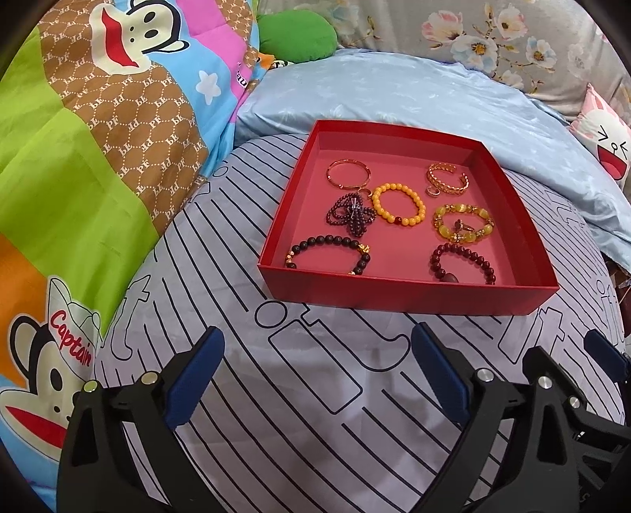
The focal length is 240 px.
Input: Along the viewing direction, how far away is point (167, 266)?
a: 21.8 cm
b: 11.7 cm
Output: a
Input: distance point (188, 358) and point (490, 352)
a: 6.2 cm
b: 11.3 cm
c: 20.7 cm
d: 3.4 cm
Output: c
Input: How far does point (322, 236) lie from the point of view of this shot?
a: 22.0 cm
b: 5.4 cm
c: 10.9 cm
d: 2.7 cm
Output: a
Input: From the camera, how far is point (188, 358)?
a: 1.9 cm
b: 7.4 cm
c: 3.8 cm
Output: b
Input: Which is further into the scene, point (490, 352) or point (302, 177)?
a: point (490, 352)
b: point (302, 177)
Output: b
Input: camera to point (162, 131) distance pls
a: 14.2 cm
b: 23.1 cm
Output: b
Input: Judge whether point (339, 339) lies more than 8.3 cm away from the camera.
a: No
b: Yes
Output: b
